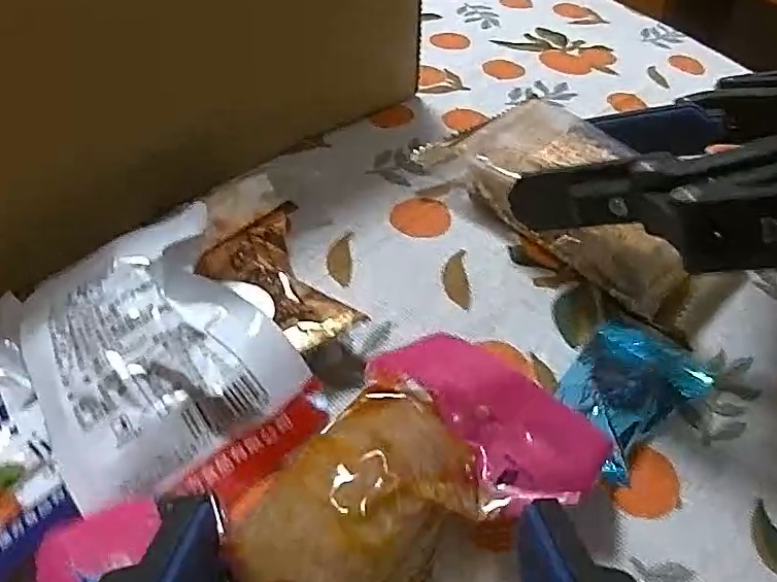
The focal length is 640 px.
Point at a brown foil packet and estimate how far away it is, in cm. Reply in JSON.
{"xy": [254, 255], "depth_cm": 17.9}
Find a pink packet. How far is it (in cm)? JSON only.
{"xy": [534, 446], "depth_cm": 12.4}
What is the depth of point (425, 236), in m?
0.20
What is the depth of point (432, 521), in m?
0.12
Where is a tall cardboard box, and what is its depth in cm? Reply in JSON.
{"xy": [2, 78], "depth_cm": 14.2}
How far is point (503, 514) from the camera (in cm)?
11.8
